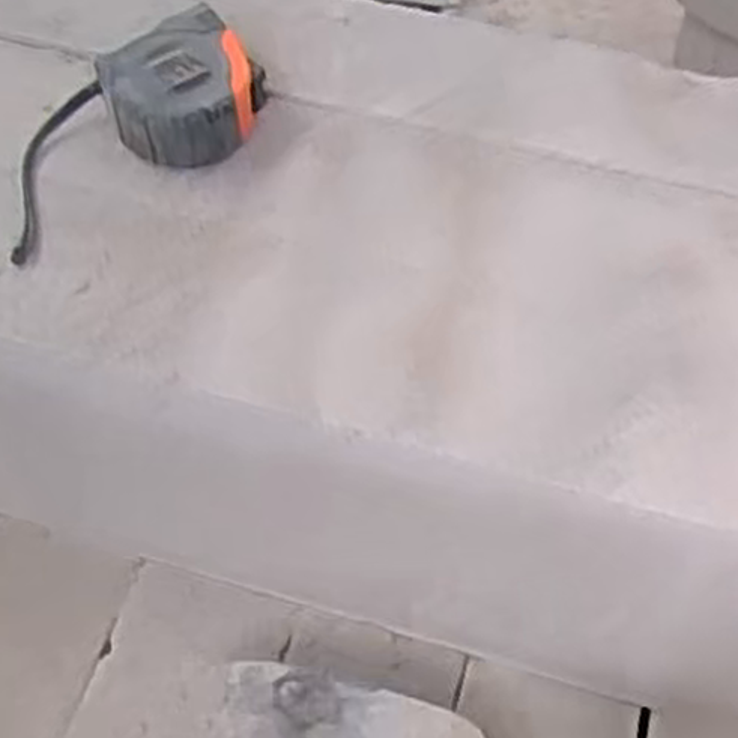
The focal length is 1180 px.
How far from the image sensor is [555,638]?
63.2cm

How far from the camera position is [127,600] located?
0.687 metres

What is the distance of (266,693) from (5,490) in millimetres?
199

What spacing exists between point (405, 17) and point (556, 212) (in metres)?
0.173

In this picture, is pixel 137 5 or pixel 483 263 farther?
pixel 137 5

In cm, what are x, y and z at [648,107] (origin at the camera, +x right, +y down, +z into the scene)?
(15.5, -14.5, 66.0)

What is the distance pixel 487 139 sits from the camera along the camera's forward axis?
64.3 cm

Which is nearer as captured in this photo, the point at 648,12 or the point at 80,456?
the point at 80,456

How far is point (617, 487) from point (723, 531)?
4.7cm

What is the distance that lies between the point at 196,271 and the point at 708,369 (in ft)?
0.820

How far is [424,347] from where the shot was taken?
55.7 cm

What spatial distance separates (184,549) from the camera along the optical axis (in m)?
0.676

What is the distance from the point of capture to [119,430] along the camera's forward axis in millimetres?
584

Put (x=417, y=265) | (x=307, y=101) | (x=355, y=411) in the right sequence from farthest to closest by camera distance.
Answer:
(x=307, y=101)
(x=417, y=265)
(x=355, y=411)

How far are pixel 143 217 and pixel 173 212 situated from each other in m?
0.015

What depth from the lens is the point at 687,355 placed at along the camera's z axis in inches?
22.21

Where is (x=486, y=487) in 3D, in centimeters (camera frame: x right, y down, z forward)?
(5.2, 5.3, 53.1)

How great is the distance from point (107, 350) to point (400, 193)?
0.178 m

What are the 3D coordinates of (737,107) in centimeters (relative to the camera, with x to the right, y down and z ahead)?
(20.2, -14.4, 65.5)

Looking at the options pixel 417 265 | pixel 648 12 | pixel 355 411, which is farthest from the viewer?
pixel 648 12

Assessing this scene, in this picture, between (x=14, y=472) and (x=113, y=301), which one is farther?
(x=14, y=472)

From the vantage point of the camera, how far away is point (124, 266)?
1.895 ft

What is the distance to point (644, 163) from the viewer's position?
0.635 meters
